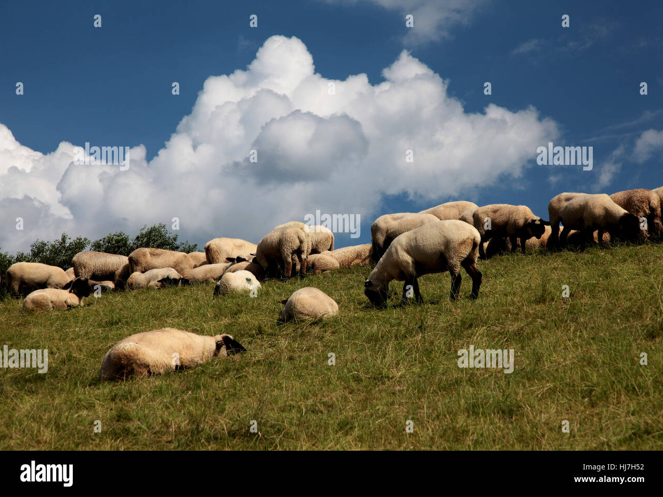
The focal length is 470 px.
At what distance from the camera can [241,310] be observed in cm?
1110

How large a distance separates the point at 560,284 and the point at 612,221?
692 cm

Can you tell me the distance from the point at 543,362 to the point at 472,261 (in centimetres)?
413

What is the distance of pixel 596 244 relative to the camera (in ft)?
49.0

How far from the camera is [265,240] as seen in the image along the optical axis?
17.3 metres

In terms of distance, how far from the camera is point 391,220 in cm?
1804

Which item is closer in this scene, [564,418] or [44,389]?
[564,418]

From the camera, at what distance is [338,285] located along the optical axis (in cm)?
1391

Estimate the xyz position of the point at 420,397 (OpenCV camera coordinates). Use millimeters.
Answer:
(1071, 1784, 5678)

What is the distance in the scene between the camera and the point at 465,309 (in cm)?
878

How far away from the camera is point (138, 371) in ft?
23.1

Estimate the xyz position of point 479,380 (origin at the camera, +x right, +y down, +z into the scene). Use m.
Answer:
(1.84, 1.64, 5.90)

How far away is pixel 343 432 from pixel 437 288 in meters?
7.14

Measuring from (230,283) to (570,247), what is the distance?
35.5 ft

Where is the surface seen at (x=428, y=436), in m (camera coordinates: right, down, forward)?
(0.96, 1.87, 4.71)

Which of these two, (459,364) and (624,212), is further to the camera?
(624,212)

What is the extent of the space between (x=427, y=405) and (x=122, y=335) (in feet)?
22.9

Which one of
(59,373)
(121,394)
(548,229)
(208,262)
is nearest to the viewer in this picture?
(121,394)

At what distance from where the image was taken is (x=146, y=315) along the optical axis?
1151 centimetres

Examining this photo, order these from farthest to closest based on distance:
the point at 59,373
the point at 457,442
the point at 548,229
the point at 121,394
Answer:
1. the point at 548,229
2. the point at 59,373
3. the point at 121,394
4. the point at 457,442

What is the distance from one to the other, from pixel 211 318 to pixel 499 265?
8.27 m

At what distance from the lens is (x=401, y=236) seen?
10.8m

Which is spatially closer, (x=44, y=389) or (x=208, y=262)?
(x=44, y=389)
